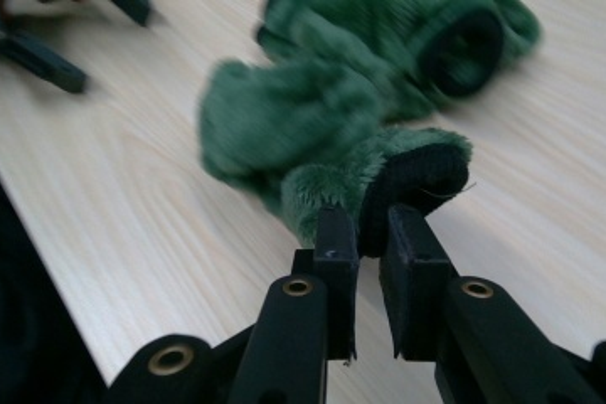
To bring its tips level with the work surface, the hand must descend 0.073 m.
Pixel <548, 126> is 0.000 m above the work surface.
